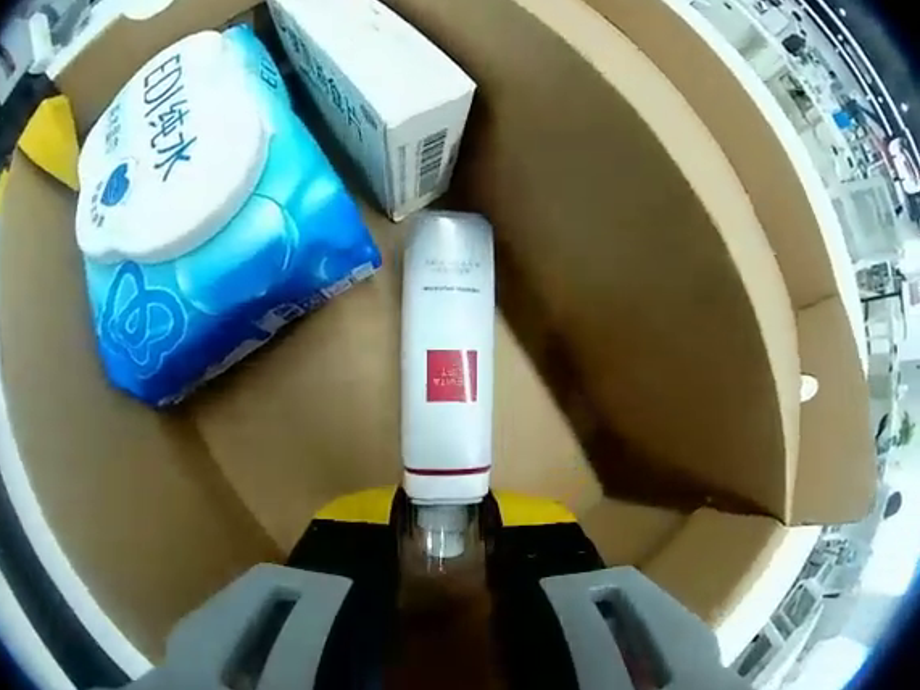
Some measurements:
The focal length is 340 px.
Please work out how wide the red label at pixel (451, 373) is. 1.4 cm
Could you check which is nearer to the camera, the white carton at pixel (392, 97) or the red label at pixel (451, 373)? the white carton
